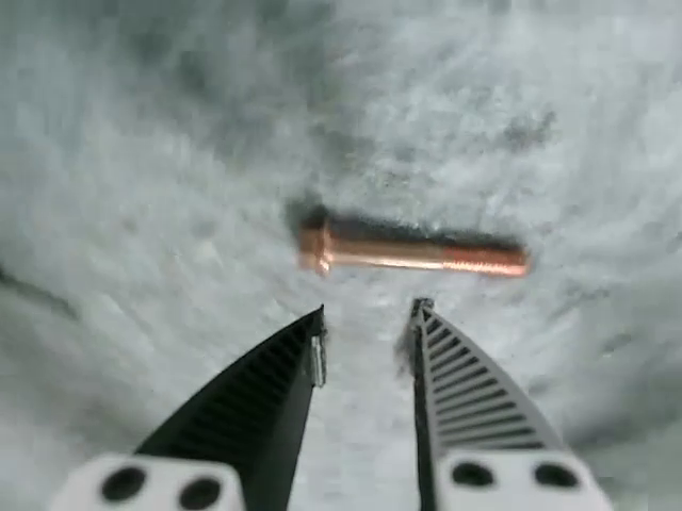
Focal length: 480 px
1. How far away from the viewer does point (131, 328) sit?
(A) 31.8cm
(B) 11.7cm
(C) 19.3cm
C
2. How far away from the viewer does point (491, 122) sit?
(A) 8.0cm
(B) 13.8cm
B
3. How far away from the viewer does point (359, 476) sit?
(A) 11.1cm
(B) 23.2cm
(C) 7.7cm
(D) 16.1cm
B
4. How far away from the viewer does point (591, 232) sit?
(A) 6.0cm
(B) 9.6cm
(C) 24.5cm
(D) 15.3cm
D
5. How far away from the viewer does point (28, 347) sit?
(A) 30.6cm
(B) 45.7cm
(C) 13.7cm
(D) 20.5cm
D
